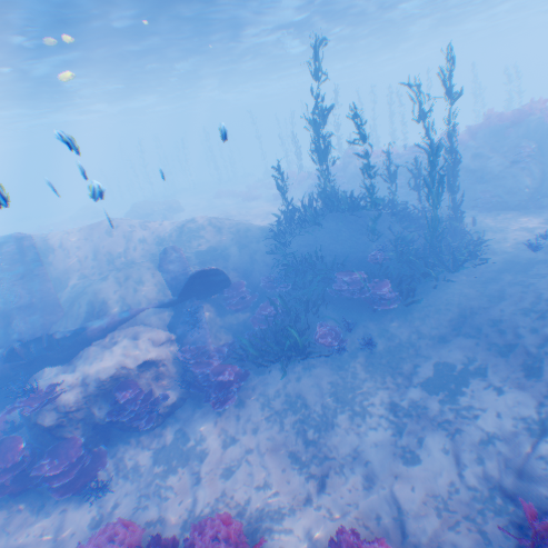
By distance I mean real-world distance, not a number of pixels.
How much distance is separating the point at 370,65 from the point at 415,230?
2157 inches

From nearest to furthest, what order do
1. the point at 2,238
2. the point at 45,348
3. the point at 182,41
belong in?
the point at 45,348, the point at 2,238, the point at 182,41

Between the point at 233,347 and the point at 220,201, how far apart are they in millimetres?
26820

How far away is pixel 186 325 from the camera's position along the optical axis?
42.7ft

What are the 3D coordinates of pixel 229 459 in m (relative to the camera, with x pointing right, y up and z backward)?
(-1.14, -4.92, -9.93)

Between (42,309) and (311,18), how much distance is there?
24.5m

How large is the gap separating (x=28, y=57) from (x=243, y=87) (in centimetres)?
3752

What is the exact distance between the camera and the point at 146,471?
33.2ft

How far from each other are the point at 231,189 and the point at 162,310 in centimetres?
3010

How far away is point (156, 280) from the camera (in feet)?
45.8

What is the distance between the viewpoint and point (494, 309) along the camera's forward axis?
9858 millimetres

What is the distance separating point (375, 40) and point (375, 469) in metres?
41.9

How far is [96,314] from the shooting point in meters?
13.4

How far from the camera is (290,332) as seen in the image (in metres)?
11.8

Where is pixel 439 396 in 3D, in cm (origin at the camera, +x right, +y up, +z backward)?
(409, -298, -866)

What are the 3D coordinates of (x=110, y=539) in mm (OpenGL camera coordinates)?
(-3395, -5554, -8126)

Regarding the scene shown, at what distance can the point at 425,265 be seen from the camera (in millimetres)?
12268

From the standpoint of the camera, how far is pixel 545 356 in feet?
25.6

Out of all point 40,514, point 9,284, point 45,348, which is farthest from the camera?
point 9,284

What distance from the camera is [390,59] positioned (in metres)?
54.8

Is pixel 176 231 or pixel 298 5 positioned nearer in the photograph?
pixel 176 231

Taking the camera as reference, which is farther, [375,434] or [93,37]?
[93,37]

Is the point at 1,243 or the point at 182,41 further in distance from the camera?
the point at 182,41
